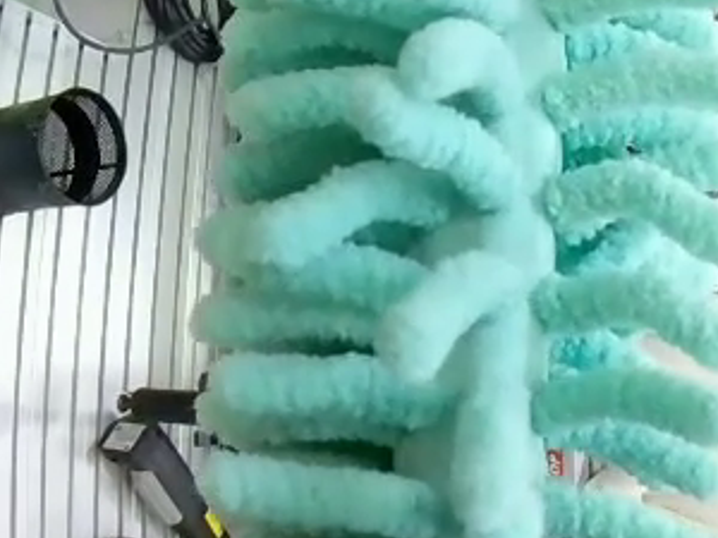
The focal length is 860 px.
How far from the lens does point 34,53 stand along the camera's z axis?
1.749ft

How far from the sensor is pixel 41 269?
53.2cm

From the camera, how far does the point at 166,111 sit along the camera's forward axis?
640 millimetres

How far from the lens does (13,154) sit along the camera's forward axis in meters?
0.456

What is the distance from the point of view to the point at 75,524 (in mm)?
526

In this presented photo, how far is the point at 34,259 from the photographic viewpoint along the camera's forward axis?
1.719ft

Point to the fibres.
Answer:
[467, 233]
